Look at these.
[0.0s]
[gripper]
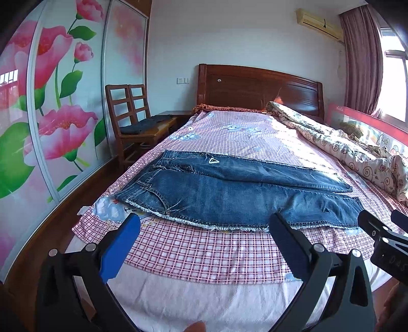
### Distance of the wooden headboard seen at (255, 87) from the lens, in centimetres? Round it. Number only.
172

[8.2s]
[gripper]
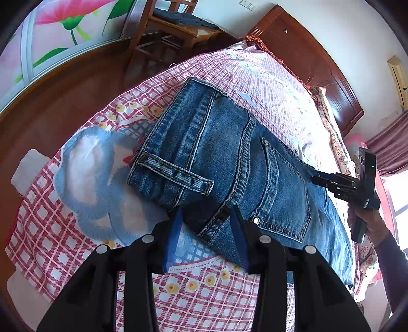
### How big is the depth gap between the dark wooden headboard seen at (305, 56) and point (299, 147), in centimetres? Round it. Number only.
72

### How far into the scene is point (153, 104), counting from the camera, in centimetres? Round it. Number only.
15

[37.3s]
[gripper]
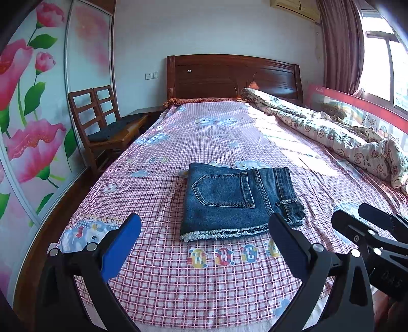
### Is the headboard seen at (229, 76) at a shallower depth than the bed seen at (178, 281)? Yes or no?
No.

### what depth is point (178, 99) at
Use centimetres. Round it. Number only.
136

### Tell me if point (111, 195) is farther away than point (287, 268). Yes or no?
Yes.

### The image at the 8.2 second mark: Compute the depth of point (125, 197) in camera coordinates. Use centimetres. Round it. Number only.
11

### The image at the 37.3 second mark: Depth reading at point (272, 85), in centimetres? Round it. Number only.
169

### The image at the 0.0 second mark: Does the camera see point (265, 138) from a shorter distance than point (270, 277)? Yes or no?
No.

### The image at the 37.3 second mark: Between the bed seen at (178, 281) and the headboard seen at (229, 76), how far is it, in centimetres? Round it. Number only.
199

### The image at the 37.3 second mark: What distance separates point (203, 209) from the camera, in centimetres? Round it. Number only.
32

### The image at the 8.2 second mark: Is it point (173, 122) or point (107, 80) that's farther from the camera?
point (107, 80)

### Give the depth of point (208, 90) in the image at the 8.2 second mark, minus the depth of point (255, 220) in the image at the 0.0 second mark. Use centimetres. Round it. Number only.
-14

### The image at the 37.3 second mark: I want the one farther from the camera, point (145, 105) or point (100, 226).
point (145, 105)

